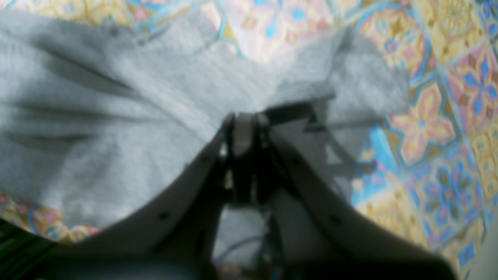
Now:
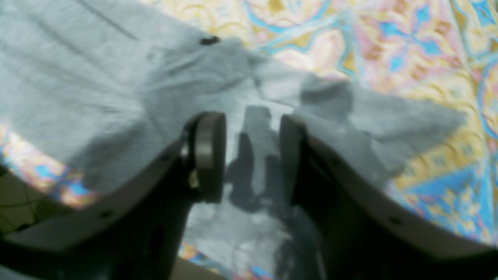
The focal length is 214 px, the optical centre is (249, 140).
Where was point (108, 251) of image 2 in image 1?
on the gripper
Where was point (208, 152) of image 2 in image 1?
moved
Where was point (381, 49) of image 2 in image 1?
[254, 18]
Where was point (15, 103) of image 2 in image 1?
out of view
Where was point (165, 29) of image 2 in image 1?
[36, 16]
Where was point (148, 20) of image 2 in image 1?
[17, 9]
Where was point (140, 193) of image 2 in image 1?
on the gripper
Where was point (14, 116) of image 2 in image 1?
out of view
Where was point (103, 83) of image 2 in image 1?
out of view
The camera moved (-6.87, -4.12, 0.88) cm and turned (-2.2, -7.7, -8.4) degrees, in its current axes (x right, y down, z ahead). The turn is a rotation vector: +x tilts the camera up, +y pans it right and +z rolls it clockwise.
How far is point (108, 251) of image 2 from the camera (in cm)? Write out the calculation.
In image 1: it moves with the camera, so can't triangulate
Depth: about 5.0 cm
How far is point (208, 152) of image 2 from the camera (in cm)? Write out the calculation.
In image 1: it moved, so can't triangulate
Depth: about 8.7 cm
